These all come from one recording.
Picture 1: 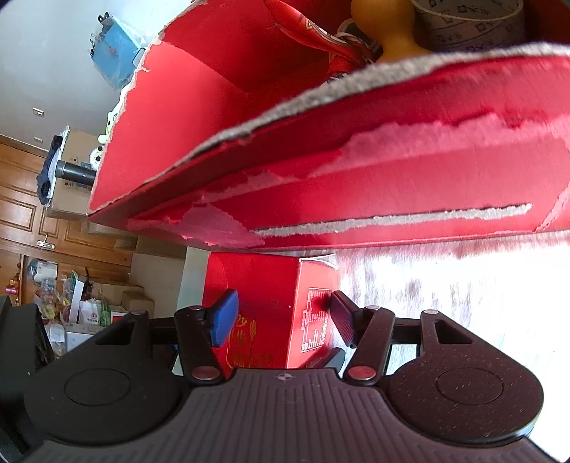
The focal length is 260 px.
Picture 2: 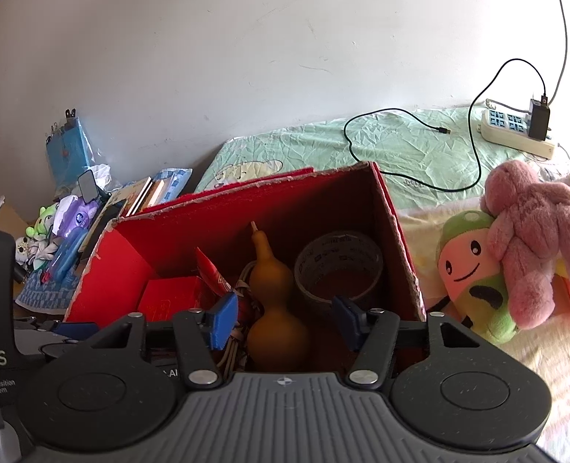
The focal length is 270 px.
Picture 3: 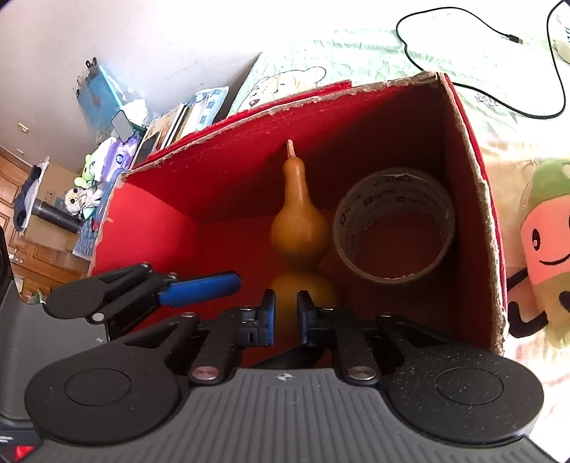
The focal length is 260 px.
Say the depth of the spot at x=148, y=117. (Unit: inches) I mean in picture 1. 7.8 in.
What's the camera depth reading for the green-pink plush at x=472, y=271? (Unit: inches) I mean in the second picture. 7.6 in.
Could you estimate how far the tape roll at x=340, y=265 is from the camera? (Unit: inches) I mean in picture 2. 11.8 in.
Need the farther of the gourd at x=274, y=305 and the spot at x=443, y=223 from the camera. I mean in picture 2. The spot at x=443, y=223.
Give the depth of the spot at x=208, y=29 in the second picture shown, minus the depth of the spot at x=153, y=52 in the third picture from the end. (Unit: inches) 9.9 in.
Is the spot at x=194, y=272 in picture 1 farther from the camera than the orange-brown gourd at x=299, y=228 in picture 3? Yes.
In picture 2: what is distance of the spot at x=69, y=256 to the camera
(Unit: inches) 18.9 in.
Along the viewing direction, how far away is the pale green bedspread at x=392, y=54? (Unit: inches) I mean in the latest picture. 11.9 in.
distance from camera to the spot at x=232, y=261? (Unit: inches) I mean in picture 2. 12.5 in.
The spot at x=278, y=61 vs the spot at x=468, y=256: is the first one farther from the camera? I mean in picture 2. Yes.
